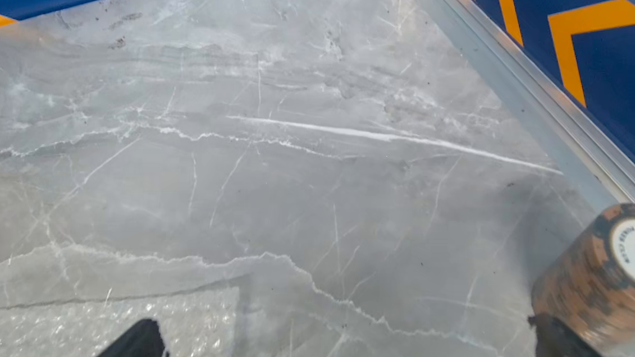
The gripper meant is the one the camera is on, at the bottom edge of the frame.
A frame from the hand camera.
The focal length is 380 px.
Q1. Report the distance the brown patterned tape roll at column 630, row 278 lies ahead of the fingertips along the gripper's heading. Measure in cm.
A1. around 3.9 centimetres

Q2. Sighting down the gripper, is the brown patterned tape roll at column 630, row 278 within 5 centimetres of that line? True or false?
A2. false

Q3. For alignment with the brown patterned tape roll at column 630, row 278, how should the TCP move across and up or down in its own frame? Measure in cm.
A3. right by 10.3 centimetres; down by 2.1 centimetres

